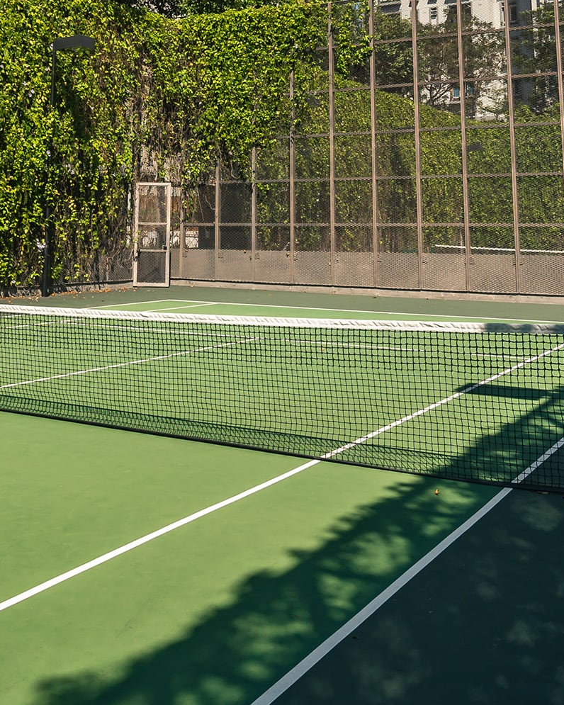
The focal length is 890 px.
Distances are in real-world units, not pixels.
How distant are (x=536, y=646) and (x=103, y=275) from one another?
20.6 m

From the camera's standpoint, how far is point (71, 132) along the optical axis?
21.5 meters

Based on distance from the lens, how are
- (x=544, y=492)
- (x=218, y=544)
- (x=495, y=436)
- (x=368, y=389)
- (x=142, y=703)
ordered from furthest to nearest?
(x=368, y=389) > (x=495, y=436) > (x=544, y=492) > (x=218, y=544) > (x=142, y=703)

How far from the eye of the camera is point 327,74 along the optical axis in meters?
25.4

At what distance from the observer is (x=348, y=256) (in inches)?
1010

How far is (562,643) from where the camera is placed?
15.4 ft

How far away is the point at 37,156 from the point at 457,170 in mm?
11356

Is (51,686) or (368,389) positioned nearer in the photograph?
(51,686)

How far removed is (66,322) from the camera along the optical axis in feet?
57.8

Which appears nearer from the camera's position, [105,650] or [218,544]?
[105,650]

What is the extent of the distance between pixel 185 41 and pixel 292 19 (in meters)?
3.56

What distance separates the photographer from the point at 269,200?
26422 millimetres

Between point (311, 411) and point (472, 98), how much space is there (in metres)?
16.6

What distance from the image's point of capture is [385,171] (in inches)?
984

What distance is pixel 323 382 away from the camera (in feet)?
38.0

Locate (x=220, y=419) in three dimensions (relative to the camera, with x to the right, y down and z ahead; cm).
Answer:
(-64, 61, 934)

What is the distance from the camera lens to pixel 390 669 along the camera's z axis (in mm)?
4377

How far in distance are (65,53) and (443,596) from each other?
1912cm

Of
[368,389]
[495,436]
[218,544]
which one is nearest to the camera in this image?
[218,544]

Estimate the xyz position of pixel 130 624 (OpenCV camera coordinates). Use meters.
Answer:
(-0.76, 1.28, 4.72)

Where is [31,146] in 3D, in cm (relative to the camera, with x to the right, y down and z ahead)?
(-582, -476, 1980)

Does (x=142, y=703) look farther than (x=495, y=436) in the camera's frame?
No

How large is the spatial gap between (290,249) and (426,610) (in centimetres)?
2181
